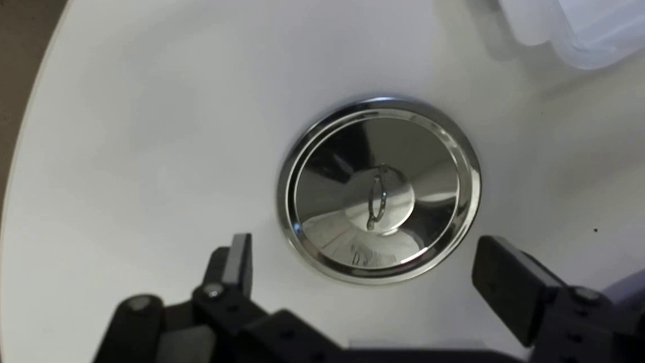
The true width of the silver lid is 10 centimeters.
